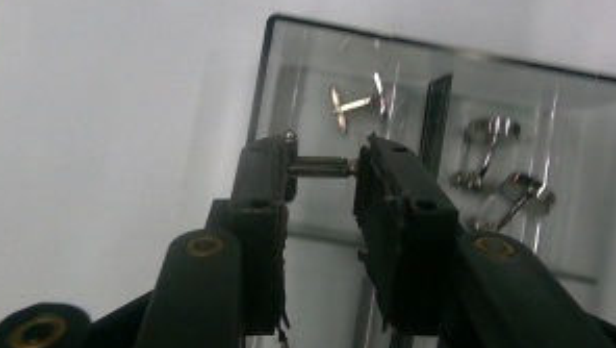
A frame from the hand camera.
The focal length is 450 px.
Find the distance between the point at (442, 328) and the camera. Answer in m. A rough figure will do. The camera sees the point at (442, 328) at a depth of 0.08 metres.
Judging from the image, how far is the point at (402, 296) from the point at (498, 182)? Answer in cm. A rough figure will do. A string stretched from the point at (402, 296) to the point at (498, 182) would measure 11 centimetres.
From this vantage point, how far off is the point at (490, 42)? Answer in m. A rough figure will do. The point at (490, 42) has a depth from the camera of 0.18 metres.
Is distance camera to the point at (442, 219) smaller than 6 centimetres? no
